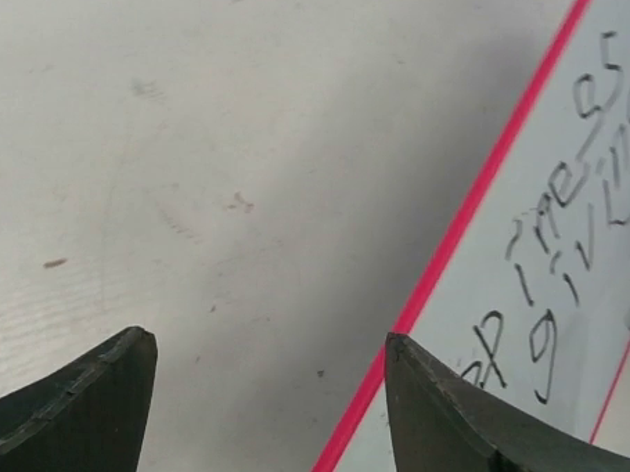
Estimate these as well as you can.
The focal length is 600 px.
So how far away from us is the spot at pixel (x=569, y=373) in this picture, in cm? Format: JSON Answer: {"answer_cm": 39.3}
What depth does the camera see the spot at pixel (x=166, y=334) at, in cm? Format: JSON Answer: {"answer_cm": 37.0}
How far away from the viewer does the spot at pixel (x=130, y=44) sit, in cm? Format: JSON Answer: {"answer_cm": 40.2}
Work out whether the spot at pixel (x=71, y=223) or the spot at pixel (x=395, y=436) is the more distant one. Format: JSON Answer: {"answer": "spot at pixel (x=71, y=223)"}
For this image, determine the depth of the spot at pixel (x=197, y=100). [cm] Format: JSON Answer: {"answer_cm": 41.4}
How far would I have to move to get from the spot at pixel (x=405, y=61) to the spot at pixel (x=197, y=100) in a straight line, in cm? Format: JSON Answer: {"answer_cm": 18.0}
the camera and the spot at pixel (x=405, y=61) more than 110 centimetres apart? Format: JSON Answer: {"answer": false}
